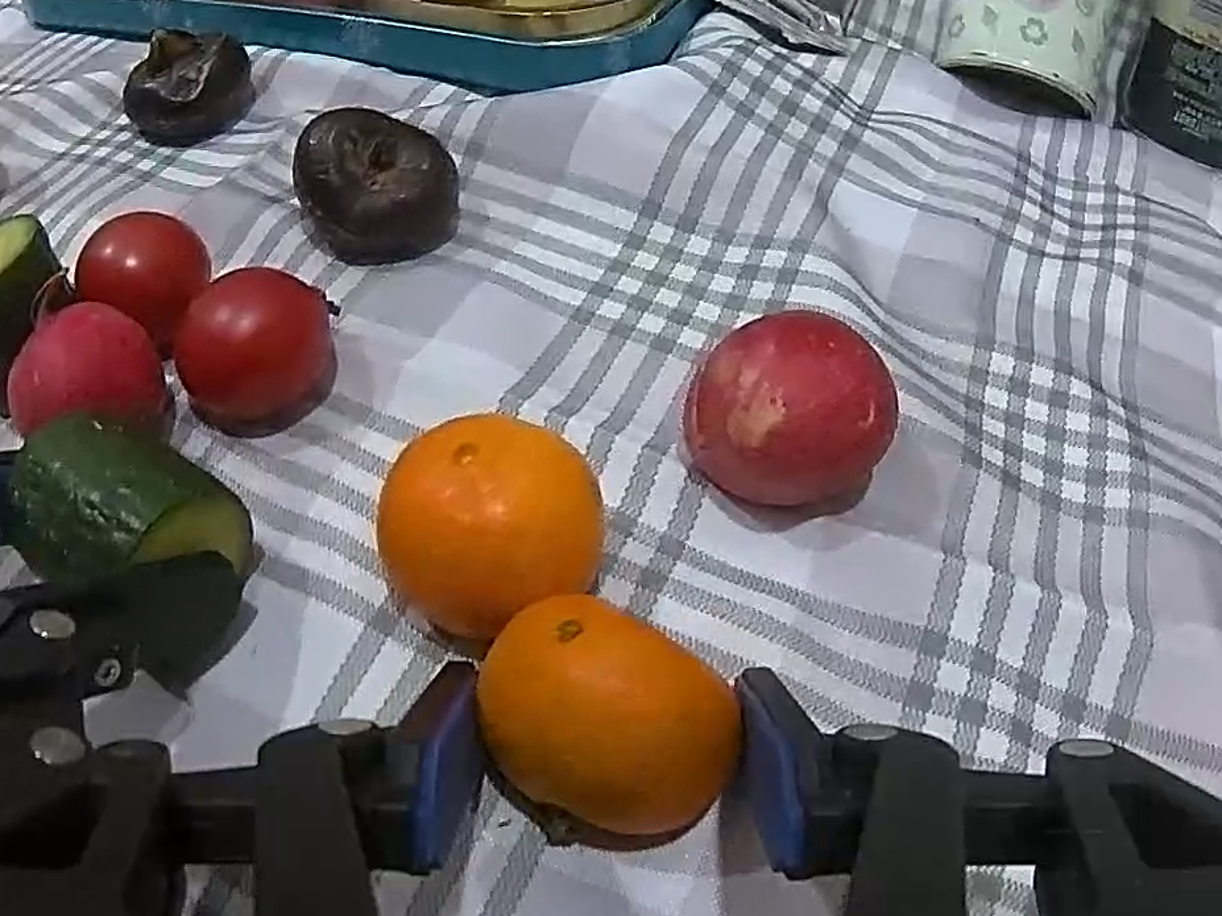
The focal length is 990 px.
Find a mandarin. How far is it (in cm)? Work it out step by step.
Position in the image: (604, 717)
Edge pixels: (485, 655), (724, 788)
Apparent size = sqrt((724 - 485)**2 + (788 - 655)**2) = 274 px
Actual size ~ 3.7 cm
Depth = focal length * actual size / apparent size = 990 * 3.7 / 274 = 13.4 cm
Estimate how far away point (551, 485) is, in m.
0.17
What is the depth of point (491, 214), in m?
0.27
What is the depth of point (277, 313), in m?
0.20
